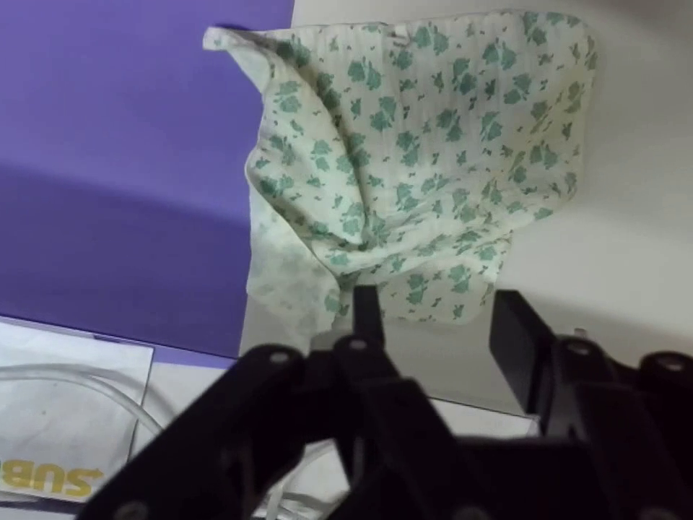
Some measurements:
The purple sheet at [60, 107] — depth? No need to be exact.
38 centimetres
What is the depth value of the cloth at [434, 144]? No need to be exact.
42 centimetres
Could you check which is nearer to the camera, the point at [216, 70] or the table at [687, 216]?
the point at [216, 70]
